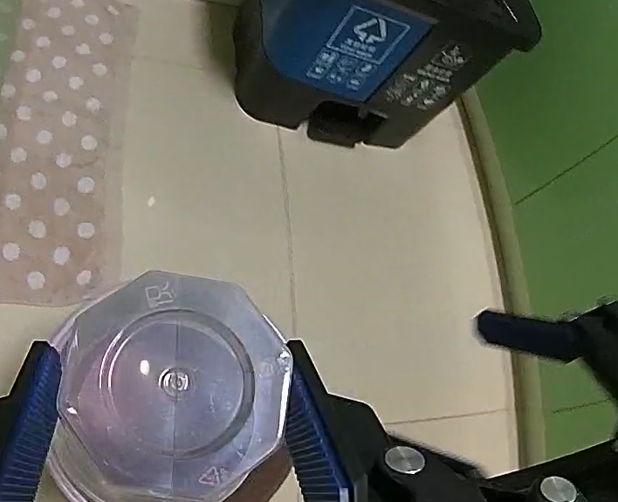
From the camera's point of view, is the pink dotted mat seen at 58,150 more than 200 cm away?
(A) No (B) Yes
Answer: A
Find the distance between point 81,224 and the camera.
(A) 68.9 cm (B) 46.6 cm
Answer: A
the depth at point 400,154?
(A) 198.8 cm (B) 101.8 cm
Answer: B
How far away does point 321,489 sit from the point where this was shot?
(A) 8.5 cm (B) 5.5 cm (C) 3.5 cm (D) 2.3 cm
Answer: A
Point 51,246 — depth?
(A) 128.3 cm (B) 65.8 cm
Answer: B
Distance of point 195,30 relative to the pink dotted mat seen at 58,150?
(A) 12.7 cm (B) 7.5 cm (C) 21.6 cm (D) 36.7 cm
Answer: D
